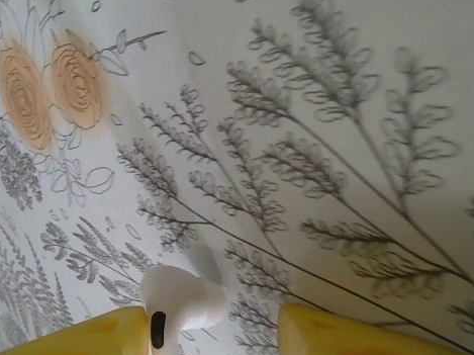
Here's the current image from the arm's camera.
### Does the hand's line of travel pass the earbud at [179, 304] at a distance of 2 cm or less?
Yes.

